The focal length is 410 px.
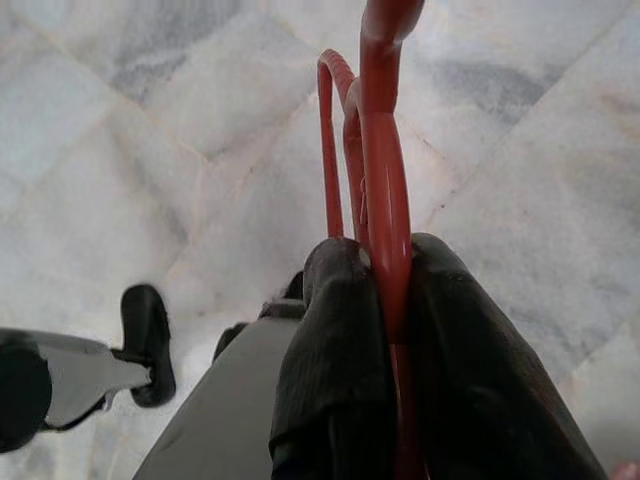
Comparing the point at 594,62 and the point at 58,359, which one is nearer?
the point at 58,359

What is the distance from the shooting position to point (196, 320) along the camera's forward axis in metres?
0.652

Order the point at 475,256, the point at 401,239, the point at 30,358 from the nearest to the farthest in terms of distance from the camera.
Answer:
the point at 401,239
the point at 30,358
the point at 475,256

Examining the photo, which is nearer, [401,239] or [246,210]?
[401,239]

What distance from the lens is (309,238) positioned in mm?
638

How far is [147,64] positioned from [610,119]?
746 mm

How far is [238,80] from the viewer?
65.4 cm

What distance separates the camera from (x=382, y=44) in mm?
76

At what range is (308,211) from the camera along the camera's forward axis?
64.0 cm

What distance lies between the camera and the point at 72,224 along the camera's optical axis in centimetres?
67.4

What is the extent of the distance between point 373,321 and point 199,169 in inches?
25.20

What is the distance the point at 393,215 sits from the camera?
7.7 cm

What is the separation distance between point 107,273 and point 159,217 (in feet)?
0.424

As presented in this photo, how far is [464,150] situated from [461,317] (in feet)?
2.024

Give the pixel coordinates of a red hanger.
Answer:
[385, 120]

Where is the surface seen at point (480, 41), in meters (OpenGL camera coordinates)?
(0.247, 0.299, -0.632)

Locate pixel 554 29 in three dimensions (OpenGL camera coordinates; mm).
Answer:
(362, 317, -631)

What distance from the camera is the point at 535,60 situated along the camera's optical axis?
630mm
